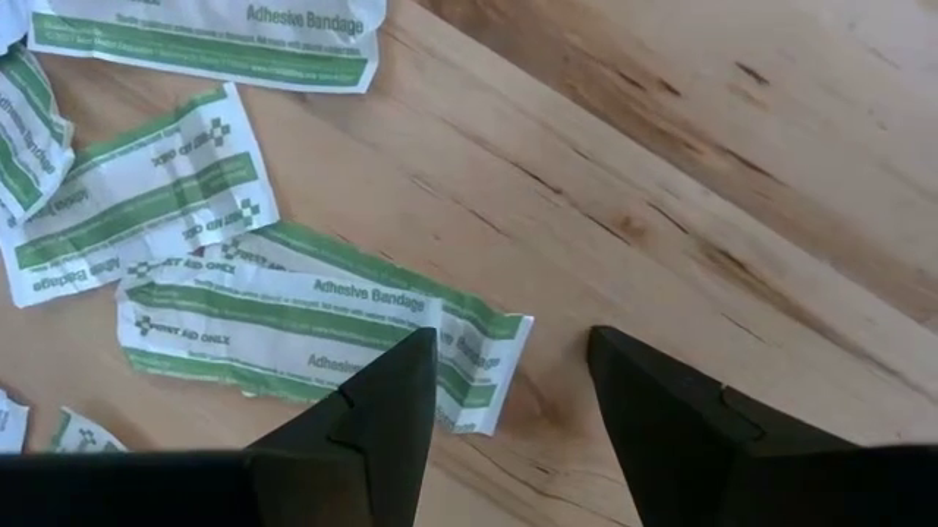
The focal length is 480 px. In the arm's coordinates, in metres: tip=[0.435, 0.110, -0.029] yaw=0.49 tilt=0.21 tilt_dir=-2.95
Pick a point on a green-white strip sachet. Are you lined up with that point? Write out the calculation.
Green-white strip sachet: pixel (484, 334)
Going straight down, the gripper lands at: (524, 342)
Offset right in the image ≈ -0.006 m
Offset up in the image ≈ 0.011 m
Image right, in the arm's axes = (cos(yaw), sin(yaw)) = (cos(0.49), sin(0.49)) = (0.882, 0.471)
Image up, in the arm's axes = (-sin(yaw), cos(yaw)) = (-0.471, 0.882)
Move = offset right × image right + offset up × image up = -0.006 × (0.882, 0.471) + 0.011 × (-0.471, 0.882) = (-0.010, 0.007) m
Target = tip + move = (0.435, 0.110) + (-0.010, 0.007) = (0.425, 0.117) m
Distance to move = √((-0.010)² + 0.007²) = 0.012 m
Lined up (within 0.02 m)? 0.012 < 0.02, so yes
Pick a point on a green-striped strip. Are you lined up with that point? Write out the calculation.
Green-striped strip: pixel (74, 34)
Going straight down, the gripper lands at: (524, 342)
Offset right in the image ≈ -0.078 m
Offset up in the image ≈ 0.063 m
Image right, in the arm's axes = (cos(yaw), sin(yaw)) = (cos(0.49), sin(0.49)) = (0.882, 0.471)
Image up, in the arm's axes = (-sin(yaw), cos(yaw)) = (-0.471, 0.882)
Move = offset right × image right + offset up × image up = -0.078 × (0.882, 0.471) + 0.063 × (-0.471, 0.882) = (-0.098, 0.019) m
Target = tip + move = (0.435, 0.110) + (-0.098, 0.019) = (0.337, 0.129) m
Distance to move = √((-0.098)² + 0.019²) = 0.100 m
Lined up (within 0.02 m)? 0.100 ≥ 0.02, so no
